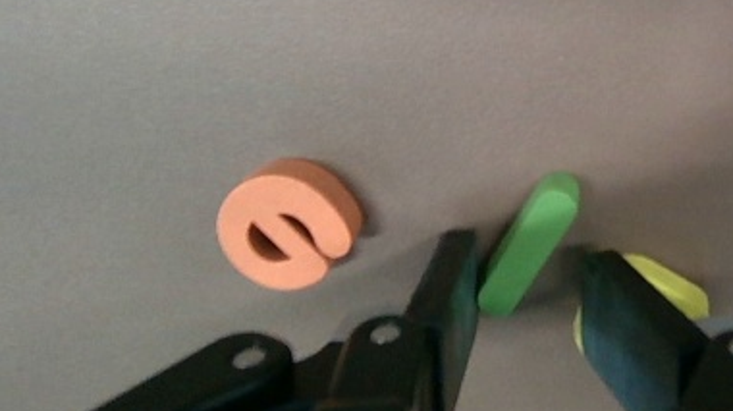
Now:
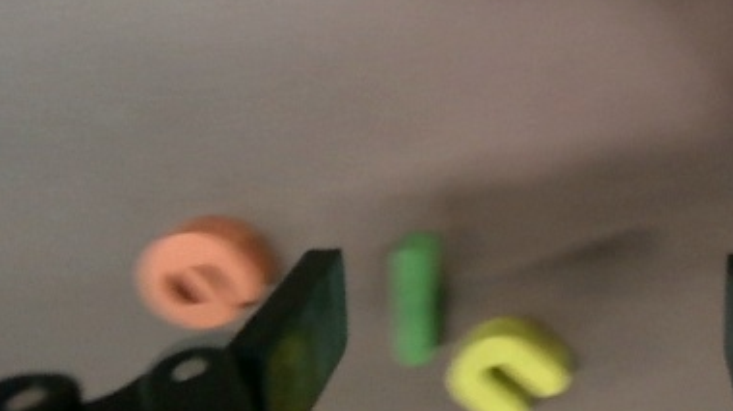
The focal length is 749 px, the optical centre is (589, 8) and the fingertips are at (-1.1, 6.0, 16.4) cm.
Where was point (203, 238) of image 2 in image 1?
[286, 180]
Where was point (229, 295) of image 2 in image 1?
[321, 249]
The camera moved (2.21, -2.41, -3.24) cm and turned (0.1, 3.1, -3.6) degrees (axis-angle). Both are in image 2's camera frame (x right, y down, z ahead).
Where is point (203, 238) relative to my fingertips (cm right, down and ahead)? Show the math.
Match in image 1: (286, 180)
Lens distortion: small
Without the rotation = (286, 180) rotated by (-0.1, -3.1, 3.6) degrees = (227, 164)
Disparity in y = 164 - 238 = -74 px
Pixels from centre = 164 - 8 = 156 px
Depth = (focal length · move down - pixels from centre · move ahead) / disparity = (749 · (-2.41) - 156 · (-3.24)) / (-74) = (-1805.09 - (-505.44)) / (-74) = -1299.65 / (-74) = 17.6 cm
Right of the camera = (x - centre x) · depth / focal length = (203 - 589) · 17.6 / 749 = -9.1 cm
Down from the camera = (y - centre y) · depth / focal length = (238 - 8) · 17.6 / 749 = 5.4 cm
Offset = (right, down, depth) - fingertips = (-9.1, 5.4, 17.6) - (-1.1, 6.0, 16.4) = (-8.0, -0.6, 1.2) cm
Between the fingers? no
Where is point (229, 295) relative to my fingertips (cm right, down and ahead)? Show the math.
Match in image 1: (321, 249)
Lens distortion: small
Without the rotation = (321, 249) rotated by (-0.1, -3.1, 3.6) degrees = (259, 237)
Disparity in y = 237 - 295 = -58 px
Pixels from centre = 237 - 8 = 229 px
Depth = (focal length · move down - pixels from centre · move ahead) / disparity = (749 · (-2.41) - 229 · (-3.24)) / (-58) = (-1805.09 - (-741.96)) / (-58) = -1063.13 / (-58) = 18.3 cm
Right of the camera = (x - centre x) · depth / focal length = (229 - 589) · 18.3 / 749 = -8.8 cm
Down from the camera = (y - centre y) · depth / focal length = (295 - 8) · 18.3 / 749 = 7.0 cm
Offset = (right, down, depth) - fingertips = (-8.8, 7.0, 18.3) - (-1.1, 6.0, 16.4) = (-7.7, 1.0, 1.9) cm
Between the fingers? no
